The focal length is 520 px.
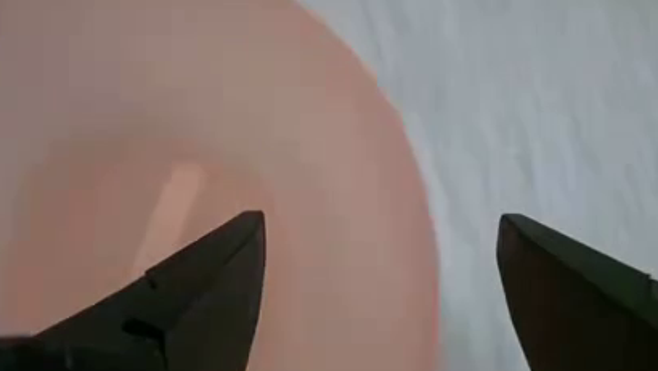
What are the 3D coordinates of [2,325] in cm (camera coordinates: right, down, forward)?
(-11.0, 4.7, 17.7)

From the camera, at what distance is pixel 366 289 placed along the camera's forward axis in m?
0.190

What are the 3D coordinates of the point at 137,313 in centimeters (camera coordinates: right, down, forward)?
(-2.3, 1.6, 6.4)

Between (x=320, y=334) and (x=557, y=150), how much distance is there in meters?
0.116

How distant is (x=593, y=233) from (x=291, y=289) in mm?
116

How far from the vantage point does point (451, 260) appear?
0.194m

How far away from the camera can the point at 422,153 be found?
203 millimetres

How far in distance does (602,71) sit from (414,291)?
122 mm

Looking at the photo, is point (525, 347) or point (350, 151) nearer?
point (525, 347)

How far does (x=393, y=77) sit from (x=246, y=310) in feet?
0.466

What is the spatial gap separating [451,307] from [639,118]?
11.1cm

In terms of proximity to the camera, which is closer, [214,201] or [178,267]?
[178,267]

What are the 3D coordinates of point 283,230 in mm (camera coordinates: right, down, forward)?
(-17, 16, 194)

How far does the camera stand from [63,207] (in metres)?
0.187

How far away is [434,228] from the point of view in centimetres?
19.6

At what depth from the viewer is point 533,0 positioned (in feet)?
0.722

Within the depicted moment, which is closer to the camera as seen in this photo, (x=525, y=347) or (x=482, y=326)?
(x=525, y=347)

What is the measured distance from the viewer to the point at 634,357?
6.7 cm

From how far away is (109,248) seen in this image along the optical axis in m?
0.189

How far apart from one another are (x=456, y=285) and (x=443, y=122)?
6.3 cm

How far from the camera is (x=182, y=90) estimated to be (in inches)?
7.43
